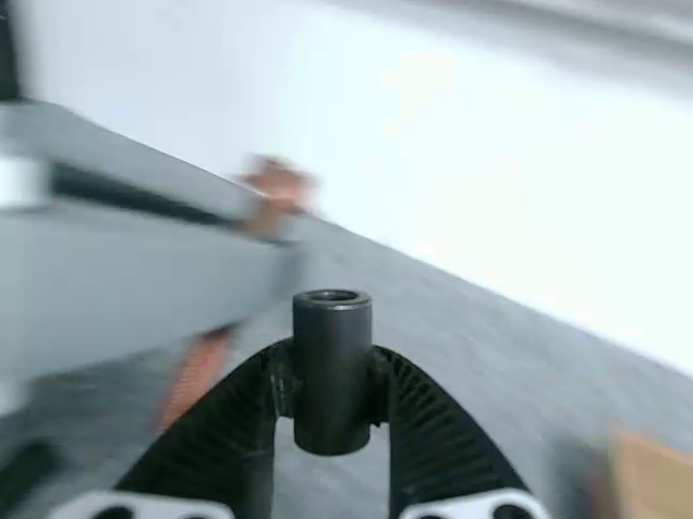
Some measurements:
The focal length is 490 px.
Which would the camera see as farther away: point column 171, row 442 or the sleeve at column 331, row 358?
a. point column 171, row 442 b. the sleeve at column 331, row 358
b
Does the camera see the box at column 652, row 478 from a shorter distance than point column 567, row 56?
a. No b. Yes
b
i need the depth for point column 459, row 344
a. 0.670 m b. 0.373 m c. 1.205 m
b
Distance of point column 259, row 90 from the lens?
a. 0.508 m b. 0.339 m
a
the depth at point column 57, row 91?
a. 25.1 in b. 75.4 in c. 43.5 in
a
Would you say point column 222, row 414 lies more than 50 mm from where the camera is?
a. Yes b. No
a
